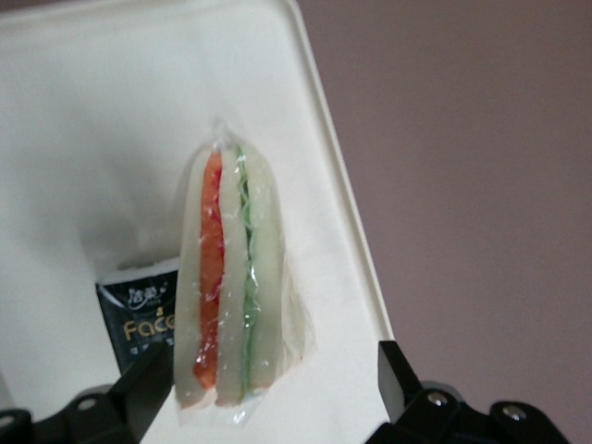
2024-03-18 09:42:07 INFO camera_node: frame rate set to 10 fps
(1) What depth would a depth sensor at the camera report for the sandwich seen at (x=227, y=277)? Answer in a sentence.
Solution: It's about 18.9 centimetres away.
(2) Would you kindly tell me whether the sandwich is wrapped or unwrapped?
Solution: The sandwich is wrapped in clear plastic.
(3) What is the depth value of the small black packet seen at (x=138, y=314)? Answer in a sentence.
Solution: The small black packet seen at (x=138, y=314) sits about 20.8 centimetres away.
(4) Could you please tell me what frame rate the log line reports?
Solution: 10 fps
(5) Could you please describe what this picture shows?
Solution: A wrapped sandwich with red and green fillings and a small black packet lie on a cream tray, with black gripper fingers at the bottom edge of the view.
